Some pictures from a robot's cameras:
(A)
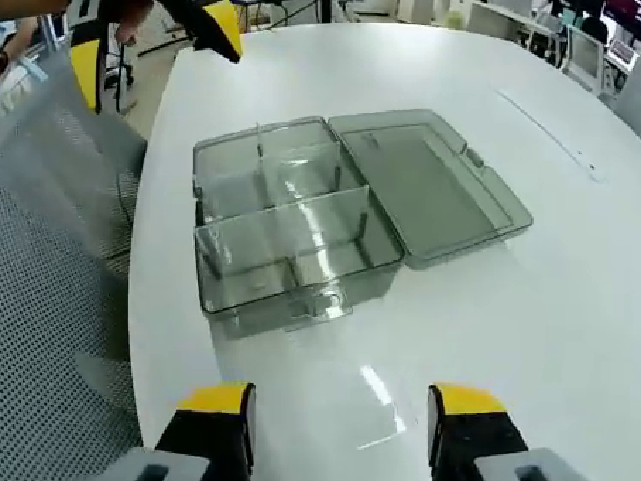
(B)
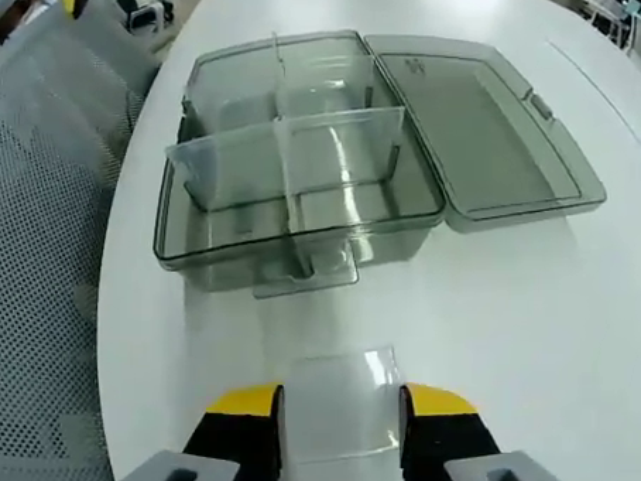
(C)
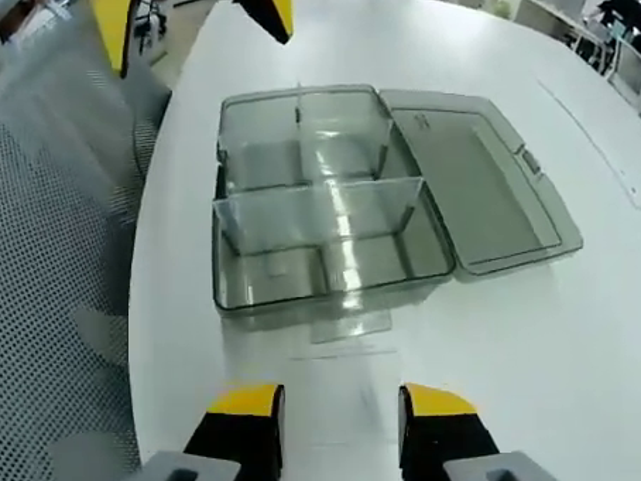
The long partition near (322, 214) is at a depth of one hundred sixty-seven millimetres.
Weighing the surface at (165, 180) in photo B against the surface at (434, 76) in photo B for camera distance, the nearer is the surface at (165, 180) in photo B.
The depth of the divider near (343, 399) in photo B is one hundred twenty millimetres.
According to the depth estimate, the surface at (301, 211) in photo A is one hundred eighty-five millimetres from the camera.
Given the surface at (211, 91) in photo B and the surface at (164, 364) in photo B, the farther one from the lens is the surface at (211, 91) in photo B.
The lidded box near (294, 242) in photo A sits two hundred nine millimetres from the camera.
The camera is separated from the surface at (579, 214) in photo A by two hundred fifty millimetres.
